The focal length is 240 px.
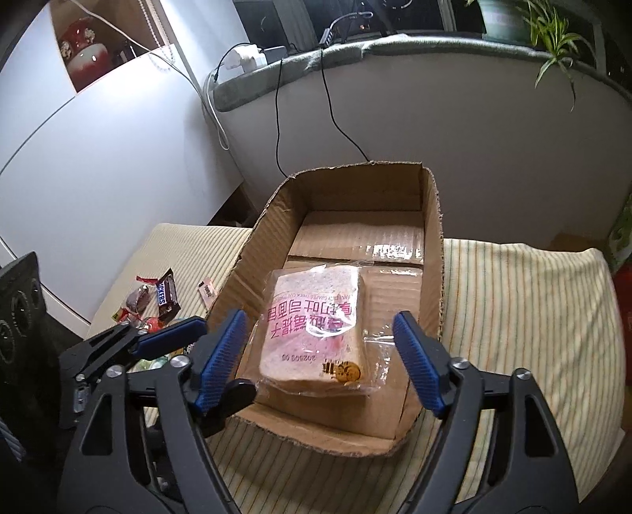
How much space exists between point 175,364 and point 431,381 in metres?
0.088

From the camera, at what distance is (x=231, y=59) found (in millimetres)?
433

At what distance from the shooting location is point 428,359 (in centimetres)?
7.4

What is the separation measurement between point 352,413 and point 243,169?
0.711 meters

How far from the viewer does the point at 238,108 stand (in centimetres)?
53.4

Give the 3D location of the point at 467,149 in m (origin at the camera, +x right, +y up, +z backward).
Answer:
(0.310, 0.209, -0.406)

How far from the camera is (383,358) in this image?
17.8 centimetres

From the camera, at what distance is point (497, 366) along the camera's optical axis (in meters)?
0.141

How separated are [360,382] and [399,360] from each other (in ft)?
0.161

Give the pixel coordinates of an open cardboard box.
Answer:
[433, 253]

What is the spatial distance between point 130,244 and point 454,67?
773mm

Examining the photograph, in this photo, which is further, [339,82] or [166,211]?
[166,211]

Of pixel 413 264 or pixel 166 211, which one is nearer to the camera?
pixel 413 264

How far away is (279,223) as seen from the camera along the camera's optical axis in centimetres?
28.0

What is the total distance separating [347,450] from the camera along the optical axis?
97mm

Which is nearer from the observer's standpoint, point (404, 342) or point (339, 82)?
point (404, 342)

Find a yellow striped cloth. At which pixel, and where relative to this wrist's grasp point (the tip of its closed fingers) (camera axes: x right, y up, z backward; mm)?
[514,316], offset (176, -24, -31)

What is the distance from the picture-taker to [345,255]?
263mm

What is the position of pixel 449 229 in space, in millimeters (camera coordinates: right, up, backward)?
(353, 55, -586)
